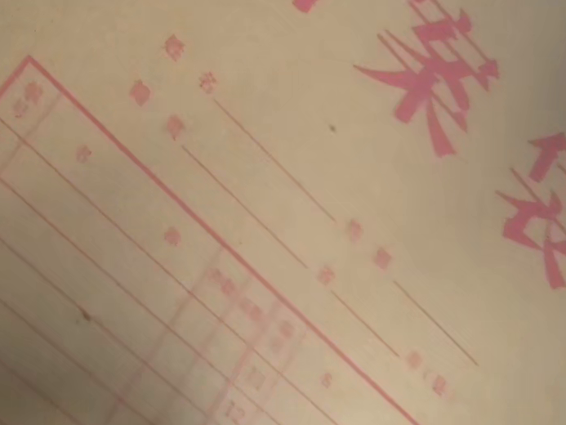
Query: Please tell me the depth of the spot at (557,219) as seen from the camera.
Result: 207 mm
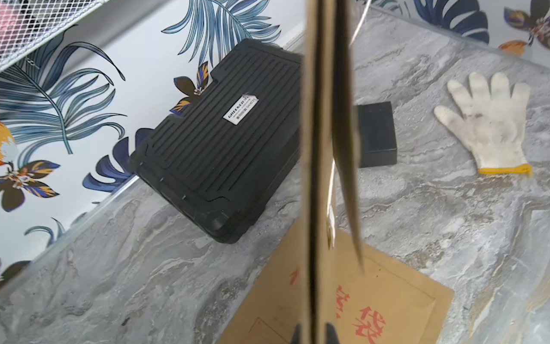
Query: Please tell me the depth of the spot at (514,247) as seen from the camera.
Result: 356 mm
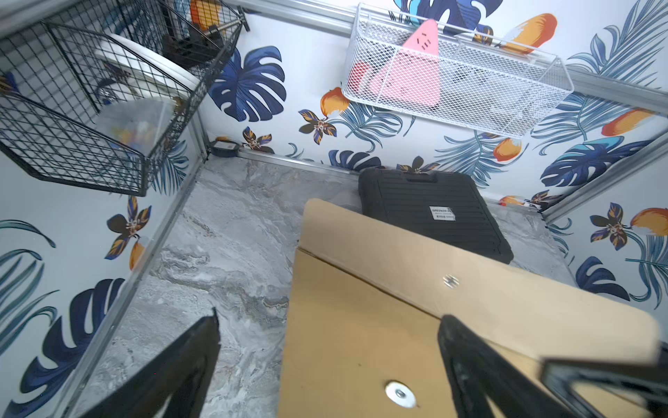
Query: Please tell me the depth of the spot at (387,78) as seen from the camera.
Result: 390 mm
